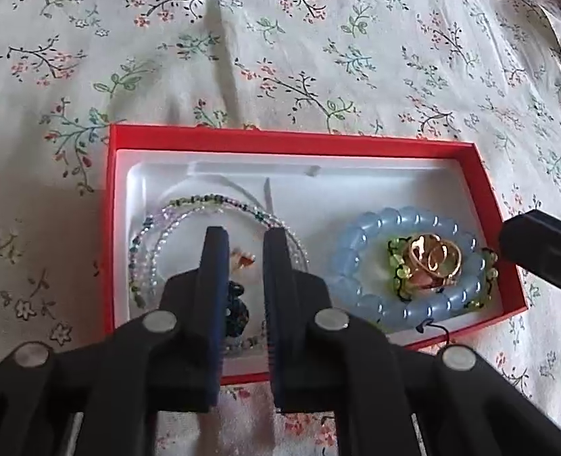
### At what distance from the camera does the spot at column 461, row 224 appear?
The camera is 19.4 cm from the spot at column 461, row 224.

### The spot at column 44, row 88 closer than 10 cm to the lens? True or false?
False

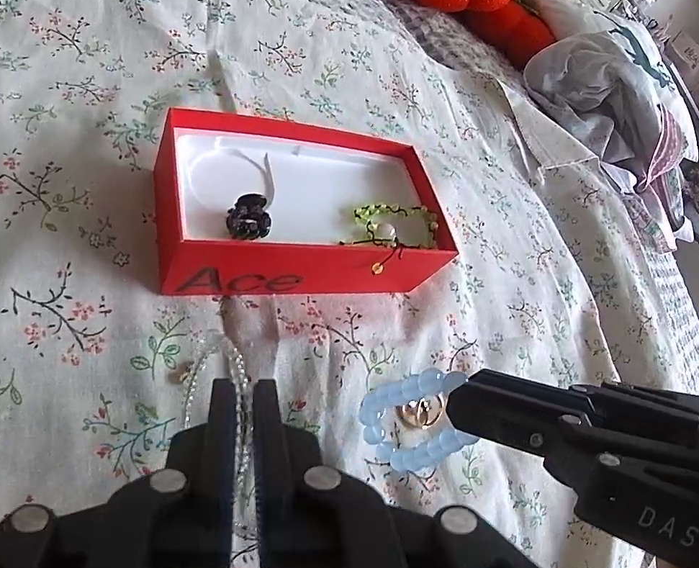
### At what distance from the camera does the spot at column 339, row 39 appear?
The camera is 44.9 cm from the spot at column 339, row 39.

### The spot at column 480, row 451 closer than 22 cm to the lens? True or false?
False

